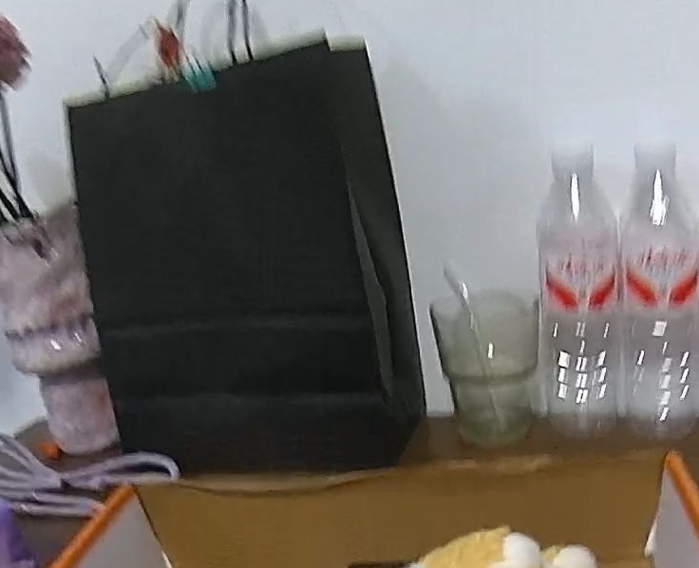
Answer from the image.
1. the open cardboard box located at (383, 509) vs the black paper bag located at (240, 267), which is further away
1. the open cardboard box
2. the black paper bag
2
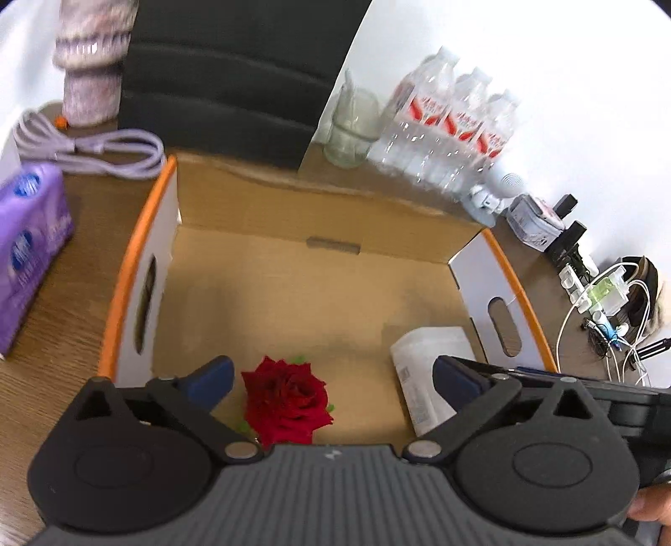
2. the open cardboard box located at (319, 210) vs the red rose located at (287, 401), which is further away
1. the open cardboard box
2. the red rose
1
